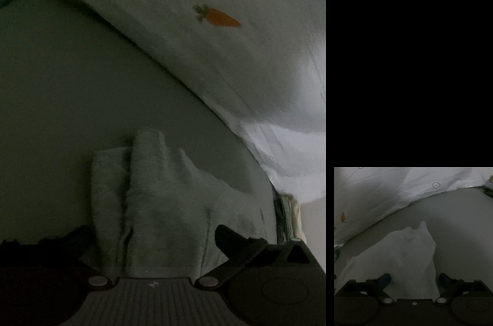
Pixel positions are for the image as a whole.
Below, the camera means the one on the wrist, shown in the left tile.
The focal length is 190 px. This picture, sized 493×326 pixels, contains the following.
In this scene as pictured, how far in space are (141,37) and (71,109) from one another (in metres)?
0.243

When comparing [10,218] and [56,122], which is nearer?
[10,218]

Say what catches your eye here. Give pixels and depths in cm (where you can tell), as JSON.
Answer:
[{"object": "pale fuzzy garment", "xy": [153, 190]}, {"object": "white quilt", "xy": [241, 74], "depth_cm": 36.0}]

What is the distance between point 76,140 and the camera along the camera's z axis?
0.199 meters

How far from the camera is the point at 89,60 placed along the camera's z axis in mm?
257

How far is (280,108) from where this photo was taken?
408 millimetres

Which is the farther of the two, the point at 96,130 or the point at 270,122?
the point at 270,122

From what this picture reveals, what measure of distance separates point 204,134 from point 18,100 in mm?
365

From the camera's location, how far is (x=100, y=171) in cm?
18.6

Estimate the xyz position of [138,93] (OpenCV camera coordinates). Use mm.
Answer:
(-42, -123, 312)

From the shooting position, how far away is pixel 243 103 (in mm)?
430

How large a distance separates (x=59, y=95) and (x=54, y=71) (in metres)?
0.047

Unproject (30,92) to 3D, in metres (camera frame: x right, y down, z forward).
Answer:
(-0.157, -0.090, 0.172)

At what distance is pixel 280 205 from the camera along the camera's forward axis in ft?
2.136

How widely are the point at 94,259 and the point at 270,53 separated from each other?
0.462 m

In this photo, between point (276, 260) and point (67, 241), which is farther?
point (67, 241)

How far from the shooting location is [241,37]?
28.7 centimetres

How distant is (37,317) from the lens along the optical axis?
0.030 metres
